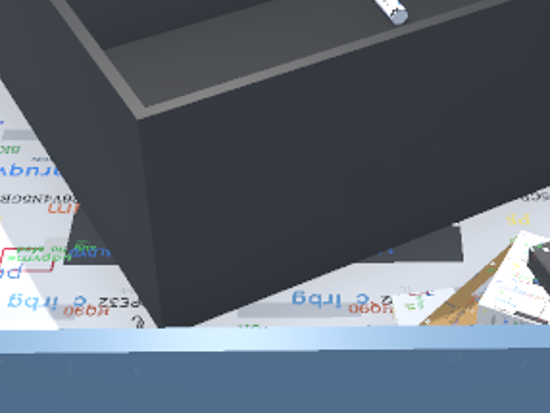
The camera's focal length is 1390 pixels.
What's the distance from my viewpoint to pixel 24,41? 1233 mm.
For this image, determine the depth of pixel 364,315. Somewhere near 1133 mm.
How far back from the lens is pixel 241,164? 1049 mm or so.
